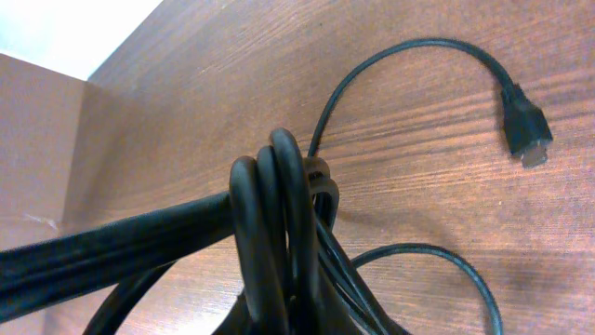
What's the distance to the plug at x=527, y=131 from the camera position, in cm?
around 17.2 cm
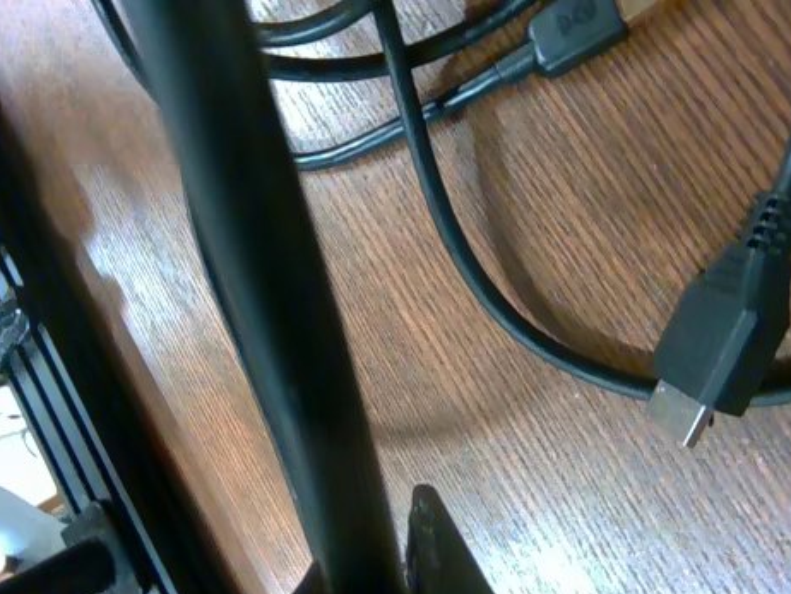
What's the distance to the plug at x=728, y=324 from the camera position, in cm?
around 10.8 cm
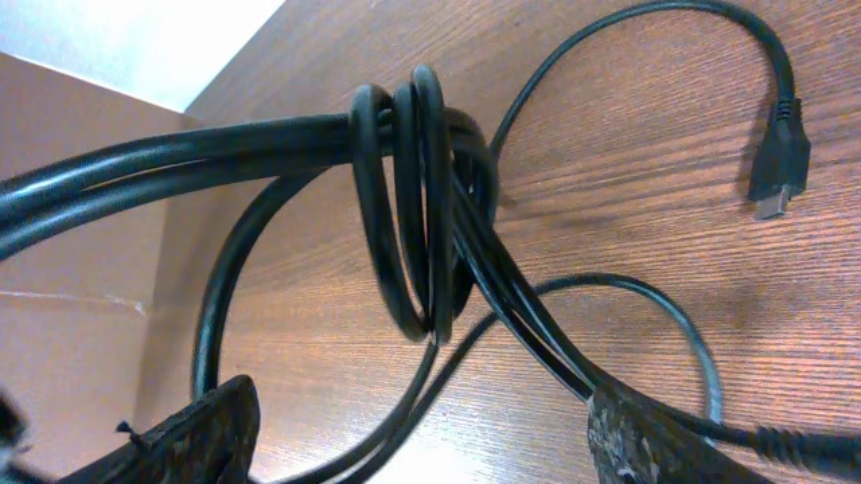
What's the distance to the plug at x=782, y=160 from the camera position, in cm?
around 18.1 cm
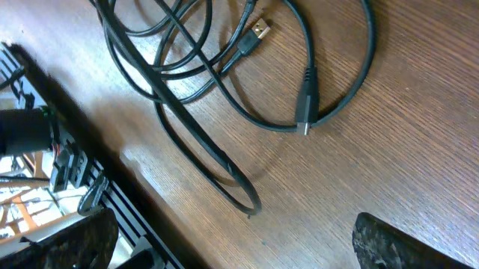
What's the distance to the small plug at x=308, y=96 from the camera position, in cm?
around 18.1 cm
